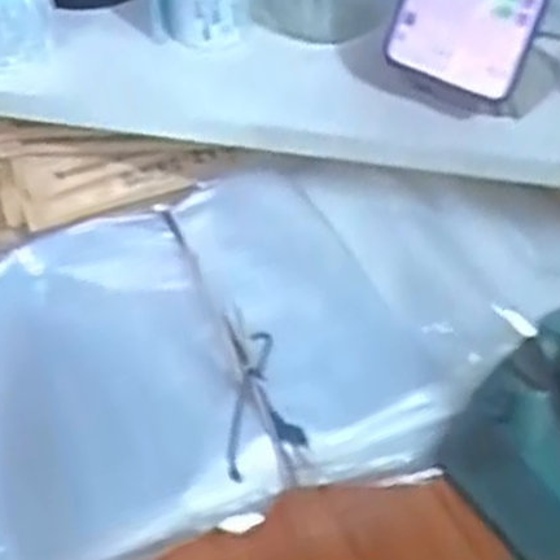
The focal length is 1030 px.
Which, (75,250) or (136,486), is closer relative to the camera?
(136,486)

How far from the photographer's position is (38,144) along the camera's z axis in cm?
63.0

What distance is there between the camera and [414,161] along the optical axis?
1.883 ft

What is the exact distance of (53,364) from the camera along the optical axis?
0.55 meters

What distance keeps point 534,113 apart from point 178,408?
0.26 m

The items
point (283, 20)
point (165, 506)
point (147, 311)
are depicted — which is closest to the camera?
point (165, 506)

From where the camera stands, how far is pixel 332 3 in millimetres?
628

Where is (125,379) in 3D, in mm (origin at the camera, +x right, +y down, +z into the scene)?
(-80, 51, 535)

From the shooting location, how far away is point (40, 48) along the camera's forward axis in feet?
1.93

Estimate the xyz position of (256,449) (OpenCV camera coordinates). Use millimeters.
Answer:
(-12, 83, 507)

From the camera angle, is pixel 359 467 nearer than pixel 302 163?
Yes

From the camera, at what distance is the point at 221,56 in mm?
609

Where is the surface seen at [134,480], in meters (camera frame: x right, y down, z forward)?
(-0.070, 0.097, 0.499)

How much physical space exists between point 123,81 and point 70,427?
19.7cm

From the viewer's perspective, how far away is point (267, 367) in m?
0.53

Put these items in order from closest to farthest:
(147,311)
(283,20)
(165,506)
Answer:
(165,506) < (147,311) < (283,20)

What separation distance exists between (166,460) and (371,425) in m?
0.10

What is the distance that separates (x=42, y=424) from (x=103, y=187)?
174mm

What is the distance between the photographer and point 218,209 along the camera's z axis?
0.61m

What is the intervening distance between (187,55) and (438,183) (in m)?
0.17

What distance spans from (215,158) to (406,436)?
8.87 inches

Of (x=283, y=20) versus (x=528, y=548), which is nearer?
(x=528, y=548)

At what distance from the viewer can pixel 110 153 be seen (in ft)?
2.10
